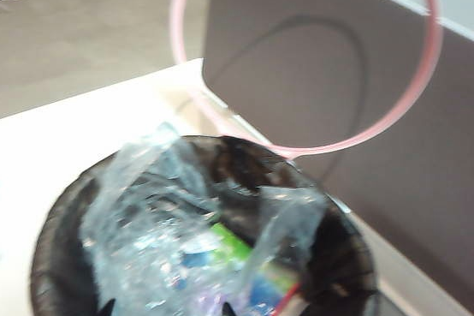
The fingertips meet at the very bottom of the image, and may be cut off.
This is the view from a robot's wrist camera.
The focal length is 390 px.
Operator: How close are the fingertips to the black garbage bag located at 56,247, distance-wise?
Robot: 20.9 cm.
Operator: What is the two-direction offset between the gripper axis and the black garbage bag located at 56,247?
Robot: Left 10.0 cm, then down 11.8 cm.
